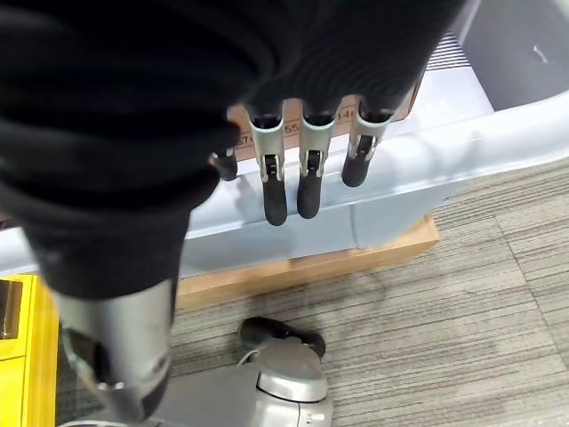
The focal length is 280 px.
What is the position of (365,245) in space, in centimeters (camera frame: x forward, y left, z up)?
(41.1, -13.8, -2.4)

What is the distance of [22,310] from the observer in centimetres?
52.1

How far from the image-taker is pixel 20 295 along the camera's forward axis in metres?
0.522

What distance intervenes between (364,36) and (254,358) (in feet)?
1.043

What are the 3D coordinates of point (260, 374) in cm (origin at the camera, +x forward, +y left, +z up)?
(26.2, 0.9, -13.4)

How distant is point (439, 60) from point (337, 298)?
438 mm

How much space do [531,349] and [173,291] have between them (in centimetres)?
65.2

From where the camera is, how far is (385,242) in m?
0.421

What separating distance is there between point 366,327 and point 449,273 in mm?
188

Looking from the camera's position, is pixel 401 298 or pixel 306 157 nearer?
pixel 306 157

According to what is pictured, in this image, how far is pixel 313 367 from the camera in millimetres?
300

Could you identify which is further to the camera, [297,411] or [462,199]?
[462,199]

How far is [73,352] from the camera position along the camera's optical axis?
7.8 centimetres

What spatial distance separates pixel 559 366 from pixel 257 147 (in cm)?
65.4

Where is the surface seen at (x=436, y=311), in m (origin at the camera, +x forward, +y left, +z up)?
(0.529, -0.307, -0.154)

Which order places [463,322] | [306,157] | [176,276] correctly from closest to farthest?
[176,276]
[306,157]
[463,322]

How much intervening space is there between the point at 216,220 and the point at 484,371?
1.874 ft

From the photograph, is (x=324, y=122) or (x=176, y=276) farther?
(x=324, y=122)

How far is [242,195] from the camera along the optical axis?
15.6cm

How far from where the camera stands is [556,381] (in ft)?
1.524

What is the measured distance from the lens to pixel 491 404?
1.560 ft

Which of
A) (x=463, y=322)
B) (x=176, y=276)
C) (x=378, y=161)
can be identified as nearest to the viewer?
(x=176, y=276)

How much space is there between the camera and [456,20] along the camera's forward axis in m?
0.227
